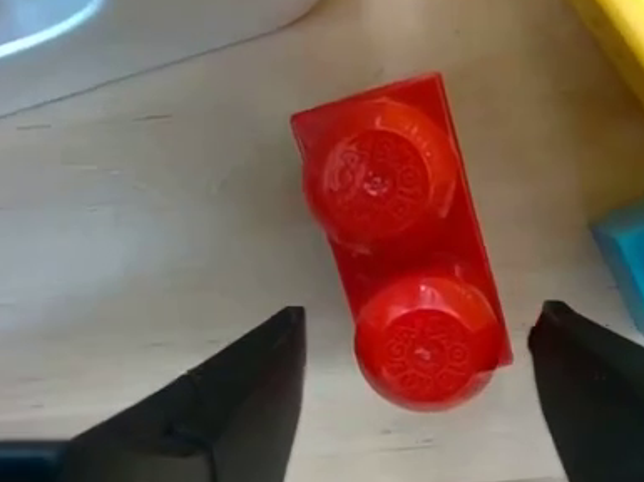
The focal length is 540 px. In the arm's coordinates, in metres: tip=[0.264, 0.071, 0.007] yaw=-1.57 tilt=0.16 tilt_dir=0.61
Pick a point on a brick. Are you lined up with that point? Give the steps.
Brick: pixel (398, 266)
Spot straight below the gripper: (420, 287)
Gap right in the picture ≈ -0.004 m
Gap up in the picture ≈ 0.013 m
Picture right, in the arm's axes = (cos(yaw), sin(yaw)) = (cos(-1.57), sin(-1.57)) = (0.001, -1.000)
Picture up, in the arm's axes = (-sin(yaw), cos(yaw)) = (1.000, 0.001)
Move = gap right · picture right + gap up · picture up = -0.004 · (0.001, -1.000) + 0.013 · (1.000, 0.001) = (0.013, 0.004) m
Goal = tip + move = (0.264, 0.071) + (0.013, 0.004) = (0.277, 0.075) m
Length of the move = √(0.013² + 0.004²) = 0.014 m
Lined up (within 0.02 m)? 0.014 < 0.02, so yes
